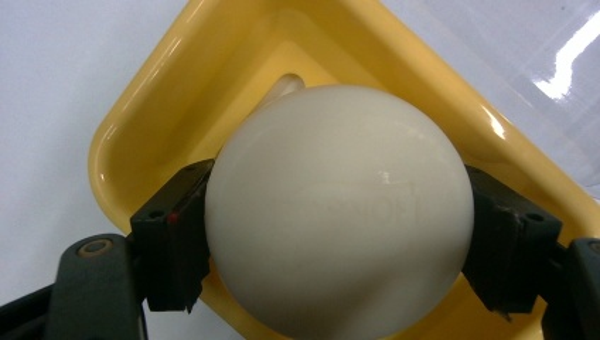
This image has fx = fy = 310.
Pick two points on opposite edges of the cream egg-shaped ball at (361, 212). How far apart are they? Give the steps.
True size ~ 6.8 cm
Opposite edges: (205, 212), (473, 212)
Size in pixels = 473 - 205 = 268 px
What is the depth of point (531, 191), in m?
0.071
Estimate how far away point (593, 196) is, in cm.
11.0
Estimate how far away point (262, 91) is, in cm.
11.7
